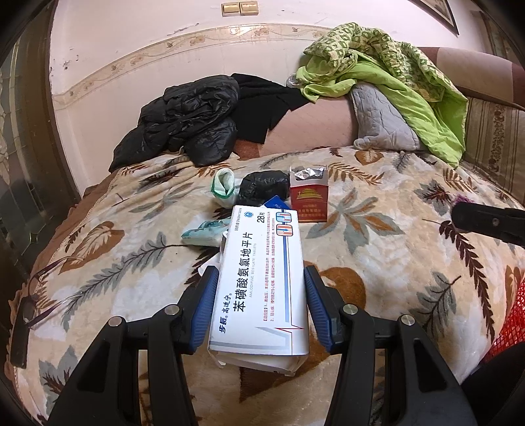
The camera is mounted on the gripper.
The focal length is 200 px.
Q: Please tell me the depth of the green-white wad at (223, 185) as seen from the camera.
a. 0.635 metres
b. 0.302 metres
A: b.
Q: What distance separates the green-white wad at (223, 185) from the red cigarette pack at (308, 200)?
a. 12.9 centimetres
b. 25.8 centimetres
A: a.
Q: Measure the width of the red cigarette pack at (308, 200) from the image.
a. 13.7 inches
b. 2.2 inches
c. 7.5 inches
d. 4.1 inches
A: b.
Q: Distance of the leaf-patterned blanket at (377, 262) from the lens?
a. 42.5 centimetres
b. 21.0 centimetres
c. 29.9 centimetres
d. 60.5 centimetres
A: b.
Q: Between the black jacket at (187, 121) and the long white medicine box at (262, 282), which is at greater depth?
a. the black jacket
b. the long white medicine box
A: a.
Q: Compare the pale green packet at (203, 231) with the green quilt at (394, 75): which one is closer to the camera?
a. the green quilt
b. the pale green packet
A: b.
